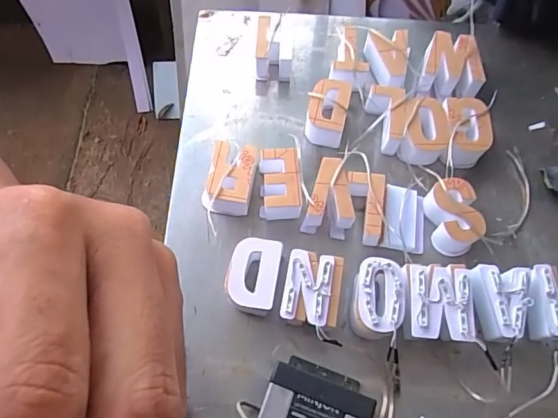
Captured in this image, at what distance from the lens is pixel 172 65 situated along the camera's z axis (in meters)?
1.582

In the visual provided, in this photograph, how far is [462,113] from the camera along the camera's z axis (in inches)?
25.68

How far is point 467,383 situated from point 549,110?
43.4 centimetres

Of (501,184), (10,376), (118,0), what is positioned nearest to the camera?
(10,376)

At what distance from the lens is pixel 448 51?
70.6 cm

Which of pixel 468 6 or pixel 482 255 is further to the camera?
pixel 468 6

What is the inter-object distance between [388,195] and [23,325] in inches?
22.97

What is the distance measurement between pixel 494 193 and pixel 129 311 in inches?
25.92

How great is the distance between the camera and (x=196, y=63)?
0.732 meters

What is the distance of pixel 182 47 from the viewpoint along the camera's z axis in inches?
59.77

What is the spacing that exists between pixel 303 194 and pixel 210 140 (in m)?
0.175

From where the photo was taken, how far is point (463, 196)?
0.608m

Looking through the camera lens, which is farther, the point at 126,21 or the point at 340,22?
the point at 126,21

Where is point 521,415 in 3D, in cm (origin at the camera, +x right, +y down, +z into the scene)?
(27.3, 23.2, 53.9)

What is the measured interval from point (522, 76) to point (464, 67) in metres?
0.139

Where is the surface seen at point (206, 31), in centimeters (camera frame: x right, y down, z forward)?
(-12.0, -29.3, 76.0)

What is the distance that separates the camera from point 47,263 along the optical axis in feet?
0.312

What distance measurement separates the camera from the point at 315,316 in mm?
530

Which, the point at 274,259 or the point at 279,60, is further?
the point at 279,60

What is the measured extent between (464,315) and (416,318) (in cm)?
5.6

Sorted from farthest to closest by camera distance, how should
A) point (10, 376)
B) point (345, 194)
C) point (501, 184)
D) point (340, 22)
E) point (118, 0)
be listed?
point (118, 0), point (340, 22), point (501, 184), point (345, 194), point (10, 376)

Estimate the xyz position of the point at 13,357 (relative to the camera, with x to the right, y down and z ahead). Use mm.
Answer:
(-49, 27, 84)

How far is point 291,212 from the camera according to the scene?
622 millimetres
